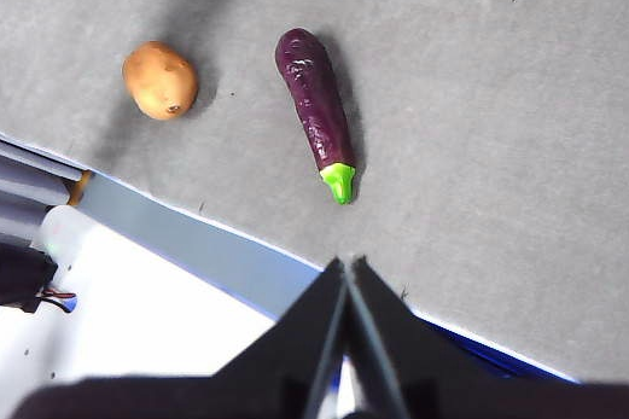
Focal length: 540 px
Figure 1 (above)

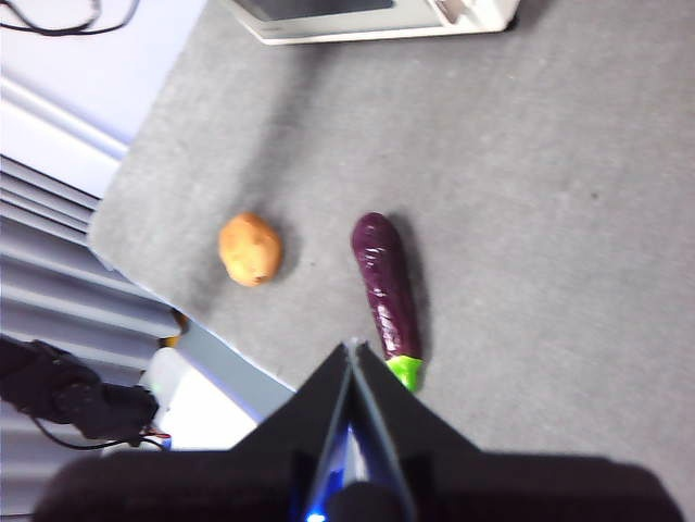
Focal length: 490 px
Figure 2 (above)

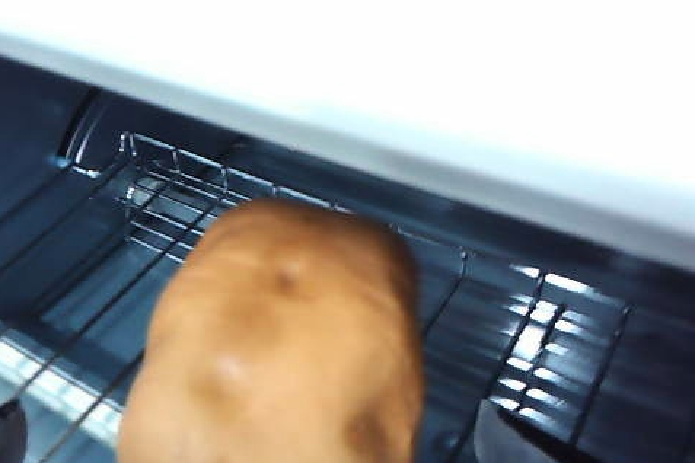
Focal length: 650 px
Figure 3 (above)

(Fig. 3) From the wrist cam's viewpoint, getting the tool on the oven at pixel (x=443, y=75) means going up.
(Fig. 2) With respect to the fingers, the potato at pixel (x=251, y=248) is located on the left.
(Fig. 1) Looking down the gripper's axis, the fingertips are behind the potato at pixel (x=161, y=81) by 39.3 cm.
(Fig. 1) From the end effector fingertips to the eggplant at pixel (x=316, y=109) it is 32.2 cm.
